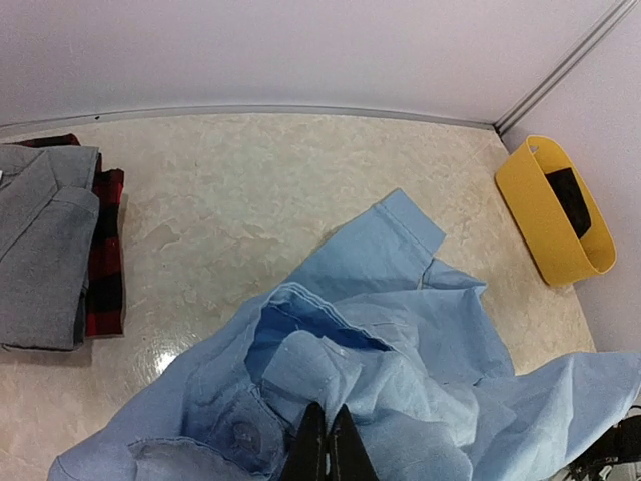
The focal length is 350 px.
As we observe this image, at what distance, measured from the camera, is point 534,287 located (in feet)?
1.95

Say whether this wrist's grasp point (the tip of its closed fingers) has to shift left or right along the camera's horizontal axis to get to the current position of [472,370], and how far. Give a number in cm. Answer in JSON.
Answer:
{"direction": "right", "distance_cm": 19.9}

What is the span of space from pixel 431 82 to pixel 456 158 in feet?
0.52

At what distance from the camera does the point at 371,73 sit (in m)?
0.56

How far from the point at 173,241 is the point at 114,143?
0.560 ft

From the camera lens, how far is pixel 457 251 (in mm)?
550

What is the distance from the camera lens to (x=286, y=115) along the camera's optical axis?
0.54m

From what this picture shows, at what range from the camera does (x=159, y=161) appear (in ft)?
1.39

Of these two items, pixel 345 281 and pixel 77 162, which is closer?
pixel 77 162

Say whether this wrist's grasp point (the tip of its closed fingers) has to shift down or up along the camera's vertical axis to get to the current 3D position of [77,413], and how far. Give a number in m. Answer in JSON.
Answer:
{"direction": "down", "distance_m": 0.122}

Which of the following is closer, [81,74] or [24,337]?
[24,337]

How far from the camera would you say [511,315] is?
536 mm

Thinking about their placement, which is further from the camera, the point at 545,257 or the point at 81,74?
the point at 545,257

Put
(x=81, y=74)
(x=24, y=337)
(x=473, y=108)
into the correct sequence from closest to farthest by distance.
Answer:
(x=24, y=337), (x=81, y=74), (x=473, y=108)

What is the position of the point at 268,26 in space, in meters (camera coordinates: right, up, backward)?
(-0.071, 0.288, -0.413)

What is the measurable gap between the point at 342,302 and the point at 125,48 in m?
0.43

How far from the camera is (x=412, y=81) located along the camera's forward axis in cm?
60.0

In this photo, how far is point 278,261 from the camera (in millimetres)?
427

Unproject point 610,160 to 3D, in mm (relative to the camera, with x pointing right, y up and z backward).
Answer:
(647, 180, -594)

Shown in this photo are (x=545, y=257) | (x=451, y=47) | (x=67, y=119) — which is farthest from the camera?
(x=545, y=257)

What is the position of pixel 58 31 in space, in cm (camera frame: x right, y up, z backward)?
(-31.8, 25.3, -29.1)

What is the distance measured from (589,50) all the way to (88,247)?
3.267 ft

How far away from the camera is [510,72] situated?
2.085ft

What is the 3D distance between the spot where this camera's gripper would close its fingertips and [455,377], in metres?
0.38

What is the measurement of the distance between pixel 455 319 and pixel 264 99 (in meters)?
0.45

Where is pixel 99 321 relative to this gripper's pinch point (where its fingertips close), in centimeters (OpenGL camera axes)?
(-22.2, -2.9, -20.4)

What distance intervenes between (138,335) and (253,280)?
0.15 metres
